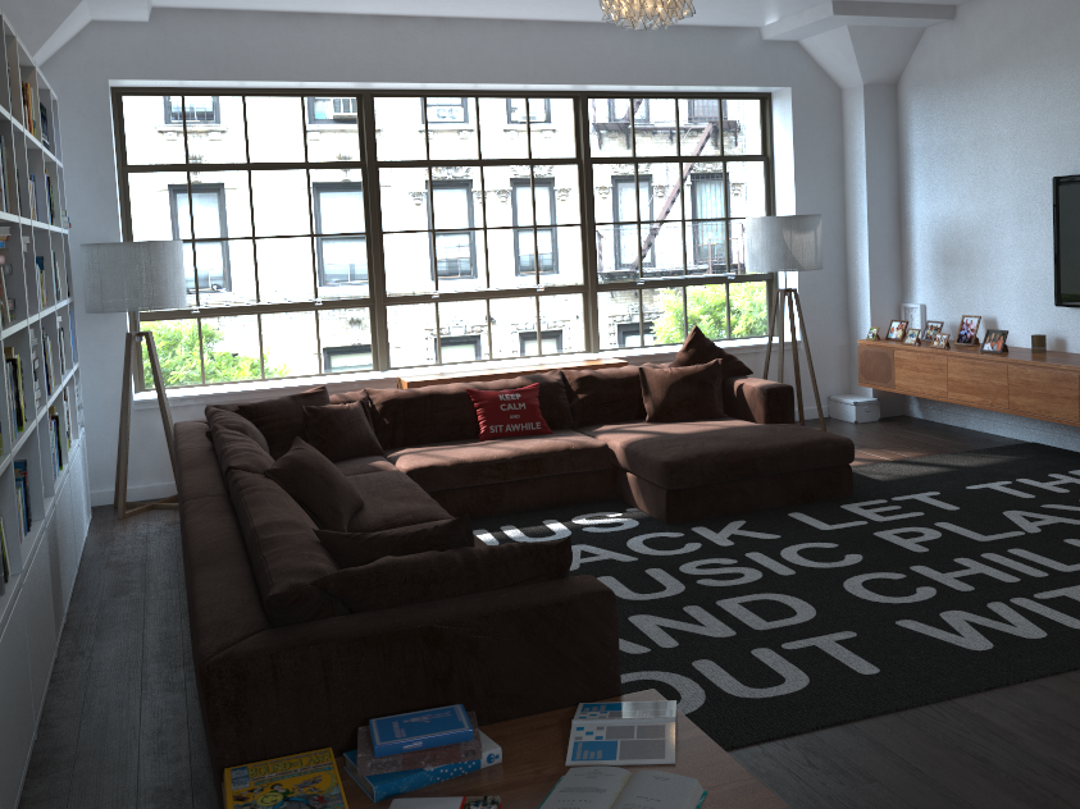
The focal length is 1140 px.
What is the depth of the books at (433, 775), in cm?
267.7
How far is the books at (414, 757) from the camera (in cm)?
267.6
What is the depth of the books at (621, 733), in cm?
280.5
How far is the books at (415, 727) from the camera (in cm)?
267.4
